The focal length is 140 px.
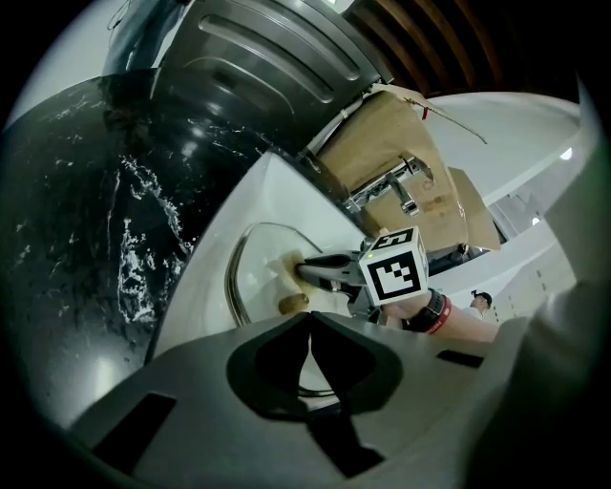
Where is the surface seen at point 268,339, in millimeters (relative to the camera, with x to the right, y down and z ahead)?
(-19, 50, 65)

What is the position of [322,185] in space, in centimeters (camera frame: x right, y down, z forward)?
(3.0, -10.5, 25.3)

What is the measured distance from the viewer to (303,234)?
1.135 ft

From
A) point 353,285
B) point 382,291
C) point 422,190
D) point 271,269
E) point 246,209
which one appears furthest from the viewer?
point 422,190

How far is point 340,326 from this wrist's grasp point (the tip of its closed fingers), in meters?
0.03

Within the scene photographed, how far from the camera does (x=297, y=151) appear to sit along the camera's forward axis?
24.0cm

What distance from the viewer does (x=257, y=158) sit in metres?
0.15

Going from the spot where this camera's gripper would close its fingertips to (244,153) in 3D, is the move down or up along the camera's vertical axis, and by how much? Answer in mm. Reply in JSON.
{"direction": "up", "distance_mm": 153}

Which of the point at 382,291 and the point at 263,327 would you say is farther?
the point at 382,291

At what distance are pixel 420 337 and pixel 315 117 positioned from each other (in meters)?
0.50

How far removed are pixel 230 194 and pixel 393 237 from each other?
0.19m

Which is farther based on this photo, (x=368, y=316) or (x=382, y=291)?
(x=368, y=316)

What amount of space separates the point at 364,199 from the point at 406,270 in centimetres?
22.6

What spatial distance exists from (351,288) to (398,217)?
331 millimetres

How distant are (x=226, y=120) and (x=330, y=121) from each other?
35.0 cm

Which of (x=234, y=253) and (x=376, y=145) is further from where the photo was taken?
(x=376, y=145)

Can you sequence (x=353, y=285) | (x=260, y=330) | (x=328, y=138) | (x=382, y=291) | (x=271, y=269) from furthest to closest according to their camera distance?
1. (x=328, y=138)
2. (x=271, y=269)
3. (x=353, y=285)
4. (x=382, y=291)
5. (x=260, y=330)

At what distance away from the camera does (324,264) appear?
10.33 inches

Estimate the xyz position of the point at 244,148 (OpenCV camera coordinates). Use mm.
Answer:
(-69, -108, 140)

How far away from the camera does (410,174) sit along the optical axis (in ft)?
0.82

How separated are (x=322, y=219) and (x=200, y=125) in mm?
265

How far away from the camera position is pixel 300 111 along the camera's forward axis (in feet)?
1.05

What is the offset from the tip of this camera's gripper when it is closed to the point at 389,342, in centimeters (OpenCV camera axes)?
(3.4, -0.4, -5.2)

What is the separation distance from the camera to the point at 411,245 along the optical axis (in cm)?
12.8

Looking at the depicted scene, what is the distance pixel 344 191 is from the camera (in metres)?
0.33

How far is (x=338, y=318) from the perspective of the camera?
91mm

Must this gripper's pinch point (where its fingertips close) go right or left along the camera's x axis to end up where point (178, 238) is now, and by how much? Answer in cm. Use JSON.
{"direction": "left", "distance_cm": 8.0}
